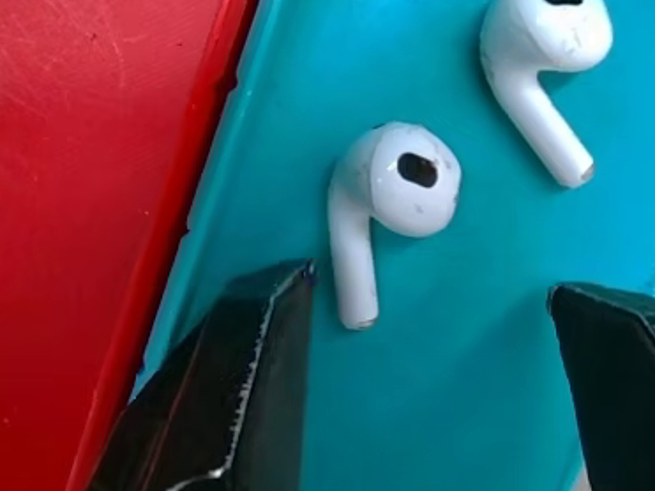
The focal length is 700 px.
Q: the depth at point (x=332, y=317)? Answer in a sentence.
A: That's 100 mm.
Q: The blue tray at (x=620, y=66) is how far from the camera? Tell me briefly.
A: 99 mm.
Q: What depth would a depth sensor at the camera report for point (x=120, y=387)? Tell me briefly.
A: Approximately 89 mm.
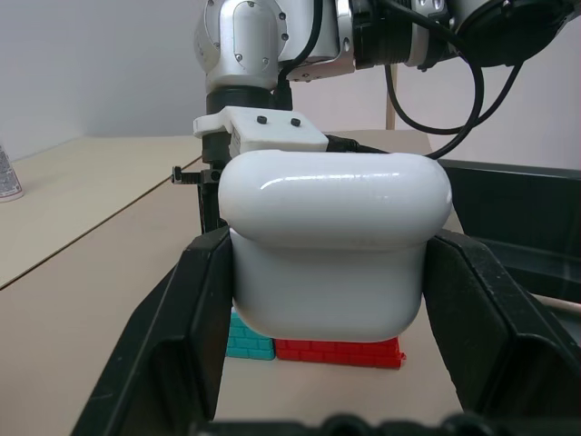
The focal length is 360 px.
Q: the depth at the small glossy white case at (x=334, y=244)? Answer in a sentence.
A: That's 81 mm.
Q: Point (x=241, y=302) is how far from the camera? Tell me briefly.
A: 93 mm.
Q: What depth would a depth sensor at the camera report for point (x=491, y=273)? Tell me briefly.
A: Approximately 70 mm.
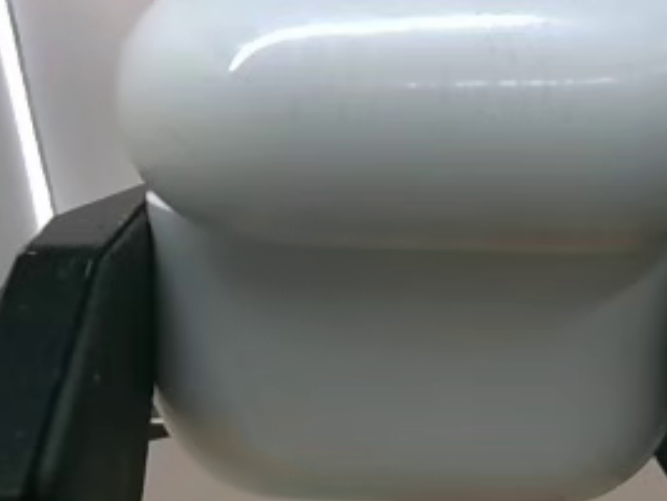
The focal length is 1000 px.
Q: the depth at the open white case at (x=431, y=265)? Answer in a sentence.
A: That's 86 mm.
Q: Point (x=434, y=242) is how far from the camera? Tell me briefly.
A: 81 mm.
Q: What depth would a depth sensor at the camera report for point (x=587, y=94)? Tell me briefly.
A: Approximately 73 mm.
